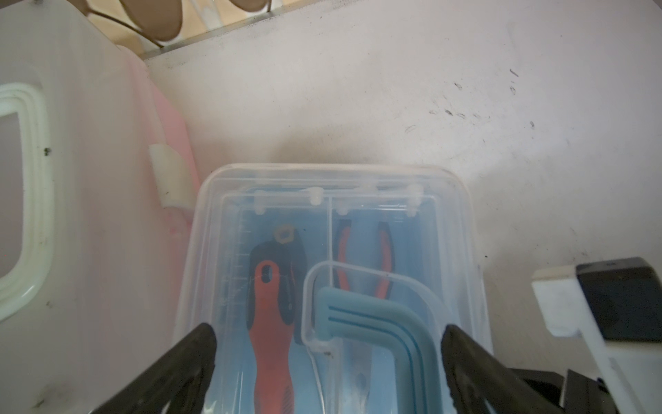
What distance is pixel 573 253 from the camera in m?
0.21

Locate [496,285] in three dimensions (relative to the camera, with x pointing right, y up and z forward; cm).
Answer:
(14.9, -6.6, 20.6)

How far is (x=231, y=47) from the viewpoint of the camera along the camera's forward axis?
0.29 m

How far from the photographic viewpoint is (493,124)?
0.24 meters

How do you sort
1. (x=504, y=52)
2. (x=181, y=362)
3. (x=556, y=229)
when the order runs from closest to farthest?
(x=181, y=362) → (x=556, y=229) → (x=504, y=52)

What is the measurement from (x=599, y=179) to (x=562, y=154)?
39 mm

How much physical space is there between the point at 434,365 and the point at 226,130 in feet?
0.87

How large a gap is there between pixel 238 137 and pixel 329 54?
14.5 centimetres

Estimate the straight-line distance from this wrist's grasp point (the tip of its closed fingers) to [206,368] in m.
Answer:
0.05

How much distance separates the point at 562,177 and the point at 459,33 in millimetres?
190

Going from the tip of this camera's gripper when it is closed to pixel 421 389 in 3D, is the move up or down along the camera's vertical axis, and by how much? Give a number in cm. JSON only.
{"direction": "down", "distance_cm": 2.2}

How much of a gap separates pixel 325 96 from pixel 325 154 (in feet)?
0.22

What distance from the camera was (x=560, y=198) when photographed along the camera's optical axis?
224 millimetres

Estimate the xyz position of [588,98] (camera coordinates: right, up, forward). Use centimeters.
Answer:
(27.9, 10.8, 24.9)

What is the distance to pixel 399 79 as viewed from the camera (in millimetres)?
264

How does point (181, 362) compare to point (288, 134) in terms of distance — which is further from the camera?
point (288, 134)

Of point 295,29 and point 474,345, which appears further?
point 295,29

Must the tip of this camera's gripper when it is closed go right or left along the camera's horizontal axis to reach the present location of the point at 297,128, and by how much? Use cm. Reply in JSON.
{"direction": "left", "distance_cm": 3.5}

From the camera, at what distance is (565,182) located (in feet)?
0.75

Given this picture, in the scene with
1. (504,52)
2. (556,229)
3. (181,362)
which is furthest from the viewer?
(504,52)

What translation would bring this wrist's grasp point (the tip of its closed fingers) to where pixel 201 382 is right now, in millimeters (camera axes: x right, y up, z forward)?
(-47, -10, -10)

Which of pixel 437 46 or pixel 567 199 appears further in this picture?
pixel 437 46

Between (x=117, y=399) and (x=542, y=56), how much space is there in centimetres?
41.7

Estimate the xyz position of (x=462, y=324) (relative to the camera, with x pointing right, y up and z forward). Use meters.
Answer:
(0.113, -0.094, 0.197)

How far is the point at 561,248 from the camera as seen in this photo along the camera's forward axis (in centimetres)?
21.2

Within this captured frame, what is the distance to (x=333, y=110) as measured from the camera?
257 millimetres

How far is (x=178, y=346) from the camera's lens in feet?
0.26
